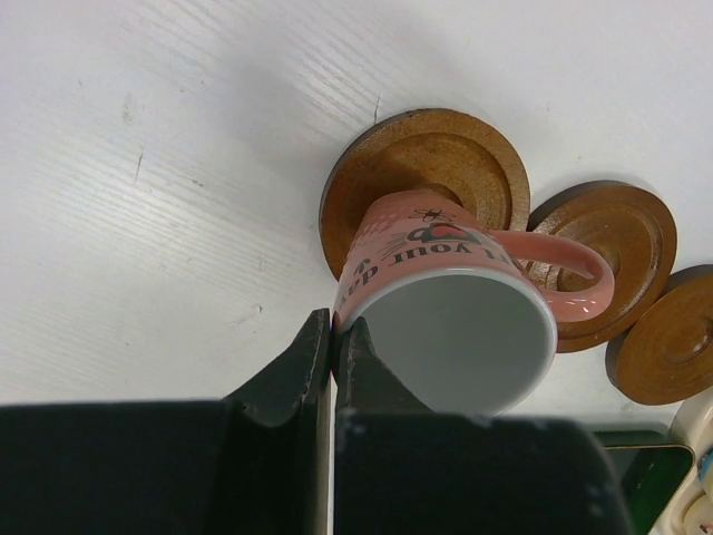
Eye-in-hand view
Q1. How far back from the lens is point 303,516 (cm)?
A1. 7.0 centimeters

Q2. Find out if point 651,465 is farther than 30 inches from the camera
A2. No

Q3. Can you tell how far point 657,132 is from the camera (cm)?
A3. 23.1 centimeters

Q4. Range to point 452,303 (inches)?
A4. 6.2 inches

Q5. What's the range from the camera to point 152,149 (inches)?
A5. 7.6 inches

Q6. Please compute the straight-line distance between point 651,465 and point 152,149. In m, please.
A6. 0.436 meters

